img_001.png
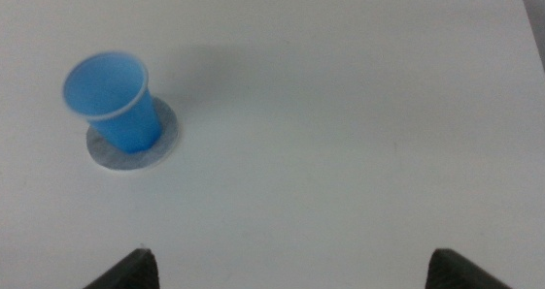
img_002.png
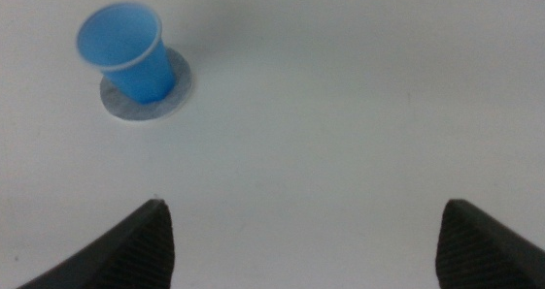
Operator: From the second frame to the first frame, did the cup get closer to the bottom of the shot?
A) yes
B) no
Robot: A
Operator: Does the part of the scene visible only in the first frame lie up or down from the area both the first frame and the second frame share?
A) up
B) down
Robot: A
